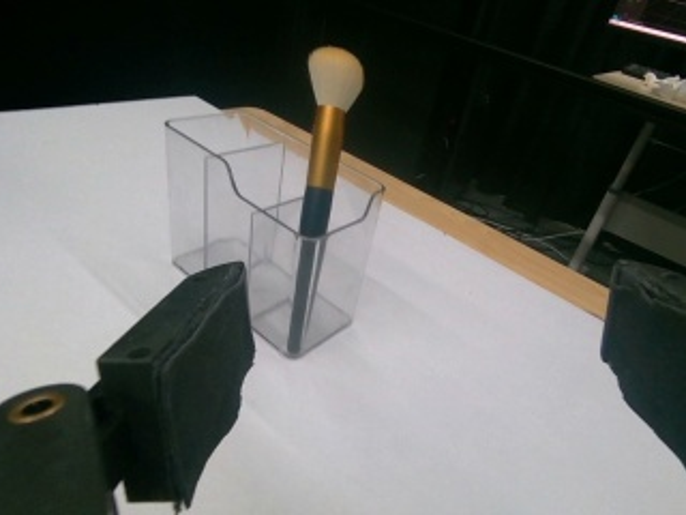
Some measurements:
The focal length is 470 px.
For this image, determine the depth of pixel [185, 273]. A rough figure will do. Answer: It's 33 cm away.
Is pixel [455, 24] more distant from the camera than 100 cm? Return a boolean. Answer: true
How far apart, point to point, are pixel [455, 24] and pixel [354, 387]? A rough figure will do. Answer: Roughly 167 cm.
